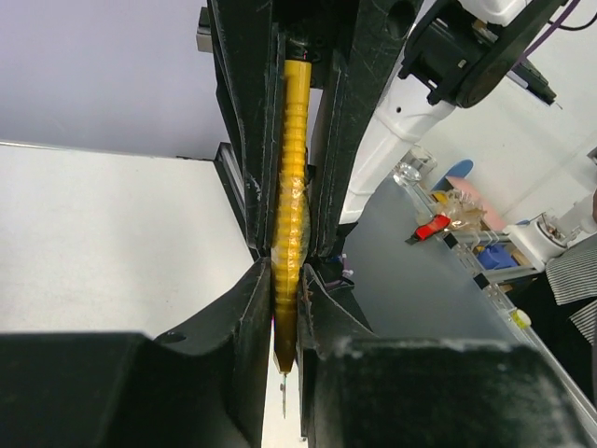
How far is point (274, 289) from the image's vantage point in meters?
0.127

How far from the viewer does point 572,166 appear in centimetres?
201.4

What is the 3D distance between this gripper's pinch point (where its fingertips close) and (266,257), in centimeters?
1.6

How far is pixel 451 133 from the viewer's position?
2.396 metres

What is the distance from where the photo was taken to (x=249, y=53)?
10.3cm

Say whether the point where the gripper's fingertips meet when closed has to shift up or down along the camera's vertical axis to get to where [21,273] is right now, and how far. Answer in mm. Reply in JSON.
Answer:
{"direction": "down", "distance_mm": 34}

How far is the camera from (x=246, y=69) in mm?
105

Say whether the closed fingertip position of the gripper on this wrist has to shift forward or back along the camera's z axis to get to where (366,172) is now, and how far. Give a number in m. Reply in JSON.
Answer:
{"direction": "forward", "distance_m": 0.312}

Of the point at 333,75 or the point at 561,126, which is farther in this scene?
the point at 561,126

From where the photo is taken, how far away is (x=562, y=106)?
1.980 meters

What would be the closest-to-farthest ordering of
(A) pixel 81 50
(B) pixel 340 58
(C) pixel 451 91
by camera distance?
1. (B) pixel 340 58
2. (C) pixel 451 91
3. (A) pixel 81 50

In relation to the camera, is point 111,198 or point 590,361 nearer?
point 111,198

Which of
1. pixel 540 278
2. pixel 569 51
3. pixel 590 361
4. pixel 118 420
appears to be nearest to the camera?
pixel 118 420

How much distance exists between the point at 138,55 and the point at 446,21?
0.436 m

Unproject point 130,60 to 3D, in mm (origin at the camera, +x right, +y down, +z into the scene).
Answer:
(-253, -256, 553)

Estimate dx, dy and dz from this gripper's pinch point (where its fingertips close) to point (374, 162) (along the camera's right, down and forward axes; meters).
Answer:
(0.101, -0.098, 0.305)

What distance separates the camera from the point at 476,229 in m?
0.936

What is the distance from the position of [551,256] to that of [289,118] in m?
1.109

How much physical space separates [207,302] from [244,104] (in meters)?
0.418

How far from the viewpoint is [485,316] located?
29.79 inches

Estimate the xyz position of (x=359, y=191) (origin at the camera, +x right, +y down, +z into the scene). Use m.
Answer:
(0.081, -0.047, 0.475)

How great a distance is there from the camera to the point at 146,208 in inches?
21.75

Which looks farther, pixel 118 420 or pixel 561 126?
pixel 561 126

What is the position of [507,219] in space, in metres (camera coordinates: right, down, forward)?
(1.329, -0.053, 2.289)

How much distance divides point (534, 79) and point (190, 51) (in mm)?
555

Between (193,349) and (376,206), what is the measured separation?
821 millimetres
